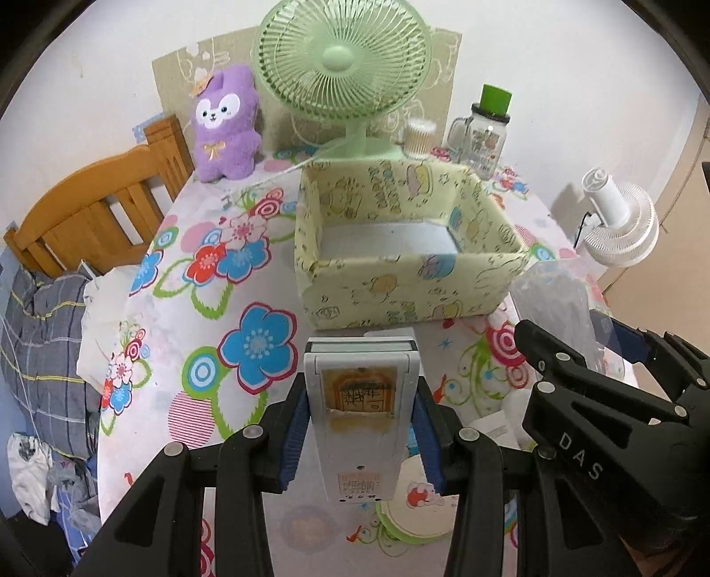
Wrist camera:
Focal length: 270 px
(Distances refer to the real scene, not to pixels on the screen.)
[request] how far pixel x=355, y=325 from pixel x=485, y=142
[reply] Roughly 0.398m.
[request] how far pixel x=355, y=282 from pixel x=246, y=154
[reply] Roughly 0.377m.
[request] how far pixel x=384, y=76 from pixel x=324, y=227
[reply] Roughly 0.206m.
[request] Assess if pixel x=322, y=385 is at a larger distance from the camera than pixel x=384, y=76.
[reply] No.
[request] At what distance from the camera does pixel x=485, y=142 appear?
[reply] Roughly 0.373m.
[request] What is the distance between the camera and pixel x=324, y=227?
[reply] Roughly 0.325m.
